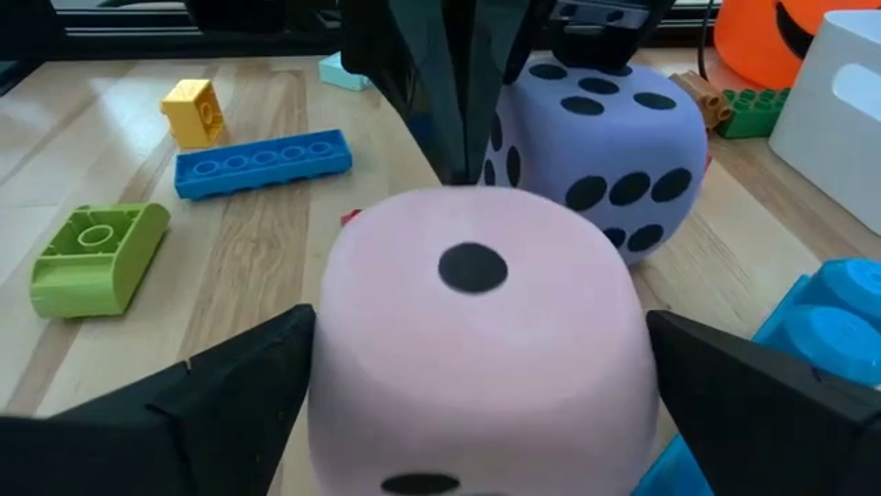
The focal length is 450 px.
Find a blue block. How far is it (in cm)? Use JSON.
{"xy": [218, 171], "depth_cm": 25.2}
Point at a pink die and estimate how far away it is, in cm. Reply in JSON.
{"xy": [485, 393], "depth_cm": 8.1}
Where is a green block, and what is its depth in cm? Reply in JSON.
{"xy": [90, 267], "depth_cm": 18.4}
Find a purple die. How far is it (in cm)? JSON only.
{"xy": [598, 145], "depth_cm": 16.1}
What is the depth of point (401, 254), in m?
0.104
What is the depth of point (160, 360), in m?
0.178
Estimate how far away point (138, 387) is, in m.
0.066
